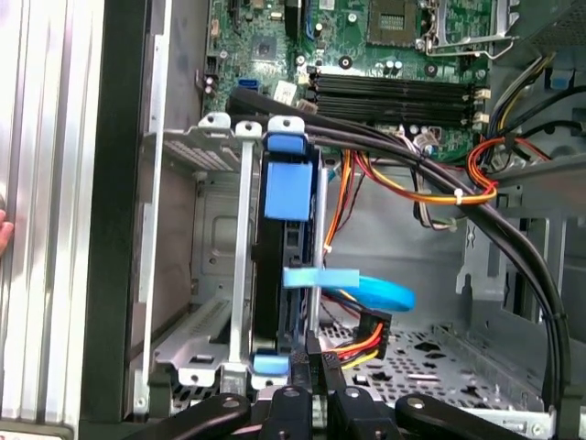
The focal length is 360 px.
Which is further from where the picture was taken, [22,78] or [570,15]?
[22,78]

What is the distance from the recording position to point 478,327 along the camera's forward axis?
0.308 m

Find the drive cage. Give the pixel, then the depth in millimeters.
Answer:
[215,266], 327 millimeters

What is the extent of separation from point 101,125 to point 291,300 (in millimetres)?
118

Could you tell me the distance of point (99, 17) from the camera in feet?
1.070

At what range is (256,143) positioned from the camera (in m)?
0.179

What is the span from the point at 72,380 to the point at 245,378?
0.813ft

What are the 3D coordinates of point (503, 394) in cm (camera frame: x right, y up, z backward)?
(12.0, -9.7, -20.4)

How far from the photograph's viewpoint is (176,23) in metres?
0.241

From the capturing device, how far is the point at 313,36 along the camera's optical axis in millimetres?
309

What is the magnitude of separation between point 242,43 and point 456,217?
0.234m

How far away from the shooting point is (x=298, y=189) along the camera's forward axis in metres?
0.173

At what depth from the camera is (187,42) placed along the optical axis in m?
0.266

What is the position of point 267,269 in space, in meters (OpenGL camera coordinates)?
(-0.012, -0.022, -0.177)

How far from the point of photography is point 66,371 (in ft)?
1.082

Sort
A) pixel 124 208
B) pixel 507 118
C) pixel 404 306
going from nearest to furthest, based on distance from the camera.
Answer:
pixel 124 208 → pixel 404 306 → pixel 507 118

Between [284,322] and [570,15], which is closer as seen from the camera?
[284,322]

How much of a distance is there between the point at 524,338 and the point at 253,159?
0.222 metres

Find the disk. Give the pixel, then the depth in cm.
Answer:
(286, 196), 17.3 cm

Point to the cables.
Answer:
(366,335)
